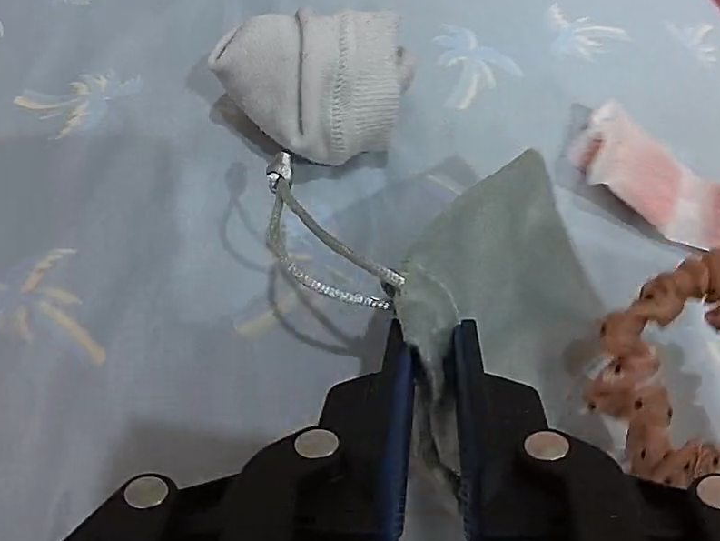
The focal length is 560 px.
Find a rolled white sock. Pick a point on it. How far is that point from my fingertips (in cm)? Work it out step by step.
Where the fingertips would meet: pixel (437, 339), depth ≈ 13.1 cm
Rolled white sock: pixel (327, 96), depth ≈ 17.4 cm
Ahead = object depth − fingertip depth = 17.4 − 13.1 = 4.3 cm
Right of the fingertips ≈ -3.5 cm
Down from the fingertips ≈ -6.6 cm
Distance = √(ahead² + right² + down²) = √(4.3² + (-3.5)² + (-6.6)²) = 8.6 cm
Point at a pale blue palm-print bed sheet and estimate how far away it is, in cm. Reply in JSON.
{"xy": [18, 146], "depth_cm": 16.9}
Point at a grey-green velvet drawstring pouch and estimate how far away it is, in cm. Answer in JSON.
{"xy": [499, 265], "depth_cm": 14.0}
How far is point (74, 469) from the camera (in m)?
0.122
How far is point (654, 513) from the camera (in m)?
0.067
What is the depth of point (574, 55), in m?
0.272
